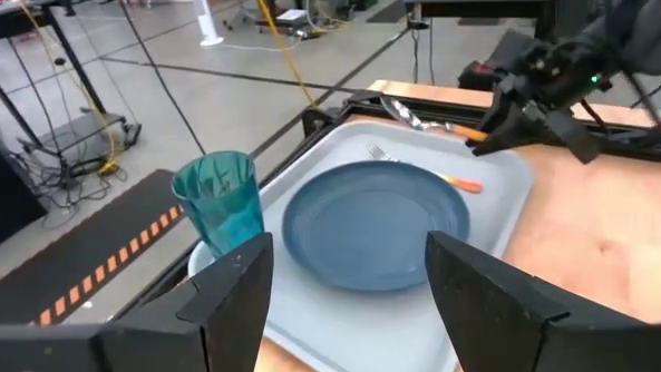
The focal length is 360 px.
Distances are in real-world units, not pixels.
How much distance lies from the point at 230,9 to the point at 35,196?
4151mm

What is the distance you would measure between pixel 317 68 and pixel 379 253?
10.608ft

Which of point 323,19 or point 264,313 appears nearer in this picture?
point 264,313

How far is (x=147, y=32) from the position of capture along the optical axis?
511.2cm

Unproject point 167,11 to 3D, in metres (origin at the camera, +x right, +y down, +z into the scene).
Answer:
(-2.656, -2.842, 5.764)

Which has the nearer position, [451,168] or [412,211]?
[412,211]

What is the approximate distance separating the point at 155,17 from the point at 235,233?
6.444 m

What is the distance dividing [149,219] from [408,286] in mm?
1874

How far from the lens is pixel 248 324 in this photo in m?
0.076

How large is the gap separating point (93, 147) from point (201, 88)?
45.82 inches

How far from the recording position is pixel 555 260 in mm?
447

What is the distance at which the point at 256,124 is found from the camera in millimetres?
2699

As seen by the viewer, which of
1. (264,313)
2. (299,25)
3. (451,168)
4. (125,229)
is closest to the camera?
(264,313)

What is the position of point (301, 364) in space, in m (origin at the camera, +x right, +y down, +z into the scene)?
(-0.031, 0.189, 0.379)

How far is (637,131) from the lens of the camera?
1.916 feet

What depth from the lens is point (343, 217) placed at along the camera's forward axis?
0.544 metres

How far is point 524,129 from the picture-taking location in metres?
0.412

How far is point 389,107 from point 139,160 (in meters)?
2.245

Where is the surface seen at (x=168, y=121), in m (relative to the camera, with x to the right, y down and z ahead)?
(-1.325, -0.524, 2.911)

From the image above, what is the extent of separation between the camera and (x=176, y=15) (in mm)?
5597

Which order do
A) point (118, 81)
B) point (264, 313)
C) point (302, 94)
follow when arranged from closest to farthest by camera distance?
point (264, 313)
point (302, 94)
point (118, 81)

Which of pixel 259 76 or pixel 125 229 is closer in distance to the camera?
pixel 125 229

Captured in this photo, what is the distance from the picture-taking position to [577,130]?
0.333 m
